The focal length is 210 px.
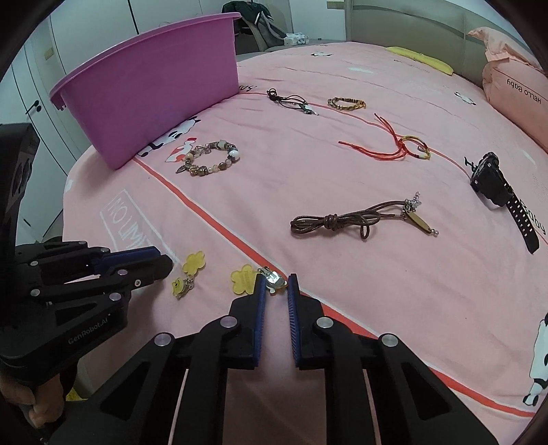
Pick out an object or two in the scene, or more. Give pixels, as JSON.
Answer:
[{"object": "black rubber-strapped wristwatch", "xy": [500, 195]}, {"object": "red string bracelet", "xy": [403, 146]}, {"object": "knotted brown leather cord necklace", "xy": [356, 219]}]

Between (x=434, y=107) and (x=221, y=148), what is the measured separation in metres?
0.442

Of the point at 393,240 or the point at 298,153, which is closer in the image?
the point at 393,240

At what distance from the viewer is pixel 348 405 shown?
0.038 metres

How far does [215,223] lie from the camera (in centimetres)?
16.1

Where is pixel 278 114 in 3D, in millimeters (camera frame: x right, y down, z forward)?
(5, -170, 267)

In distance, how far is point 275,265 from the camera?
5.20 inches

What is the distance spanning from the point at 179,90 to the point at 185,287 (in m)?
0.319

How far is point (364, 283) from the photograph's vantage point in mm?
116

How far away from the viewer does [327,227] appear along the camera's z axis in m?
0.138

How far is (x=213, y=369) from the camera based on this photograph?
0.168 feet

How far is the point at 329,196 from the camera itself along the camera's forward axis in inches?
6.38

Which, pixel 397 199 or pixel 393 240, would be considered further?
pixel 397 199

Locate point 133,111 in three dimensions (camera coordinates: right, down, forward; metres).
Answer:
(-0.213, -0.183, 0.221)

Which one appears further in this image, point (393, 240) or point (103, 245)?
point (103, 245)

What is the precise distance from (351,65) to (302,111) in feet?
1.553

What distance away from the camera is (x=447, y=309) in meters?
0.096

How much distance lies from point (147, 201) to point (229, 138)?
0.408 ft
